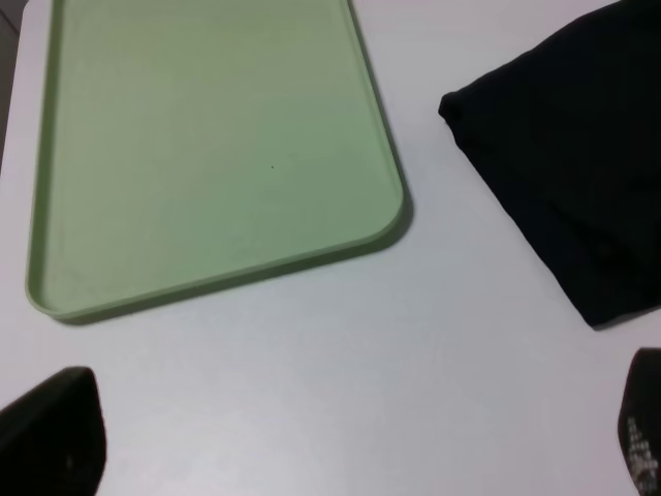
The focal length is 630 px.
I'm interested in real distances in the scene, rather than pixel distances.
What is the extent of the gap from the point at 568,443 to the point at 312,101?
0.970 feet

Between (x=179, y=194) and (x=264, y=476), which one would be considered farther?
(x=179, y=194)

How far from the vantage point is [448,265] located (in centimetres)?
39.7

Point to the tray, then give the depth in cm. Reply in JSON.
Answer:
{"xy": [206, 144], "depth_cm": 47.9}

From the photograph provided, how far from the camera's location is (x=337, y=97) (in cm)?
48.0

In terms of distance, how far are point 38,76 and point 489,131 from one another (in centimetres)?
38.8

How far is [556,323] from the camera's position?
36.7cm

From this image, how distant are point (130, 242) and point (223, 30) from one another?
21.1 cm

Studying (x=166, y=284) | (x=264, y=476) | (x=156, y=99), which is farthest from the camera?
(x=156, y=99)

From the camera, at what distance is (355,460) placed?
0.347 meters

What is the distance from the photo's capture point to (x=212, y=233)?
0.437 m

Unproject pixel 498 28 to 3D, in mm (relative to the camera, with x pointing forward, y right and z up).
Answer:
(491, 130, 168)

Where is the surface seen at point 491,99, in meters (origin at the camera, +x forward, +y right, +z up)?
(0.416, 0.106, 0.096)

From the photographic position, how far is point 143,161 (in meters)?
0.480

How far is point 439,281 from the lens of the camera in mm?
393

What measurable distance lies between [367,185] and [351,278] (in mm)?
71

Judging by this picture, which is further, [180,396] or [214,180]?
[214,180]

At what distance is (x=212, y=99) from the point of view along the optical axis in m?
0.501
